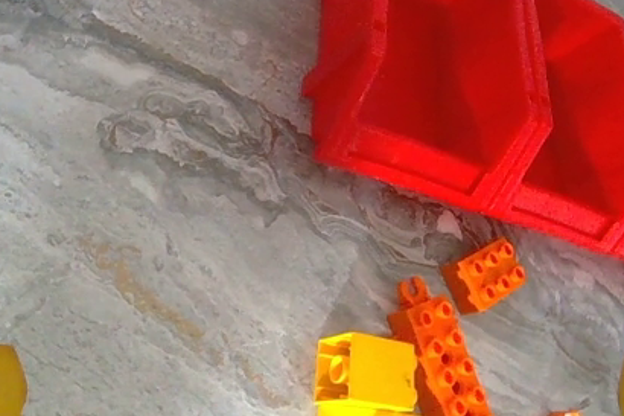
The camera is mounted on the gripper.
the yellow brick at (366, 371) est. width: 0.03 meters
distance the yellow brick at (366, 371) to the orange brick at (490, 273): 0.12 meters
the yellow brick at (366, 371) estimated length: 0.05 meters
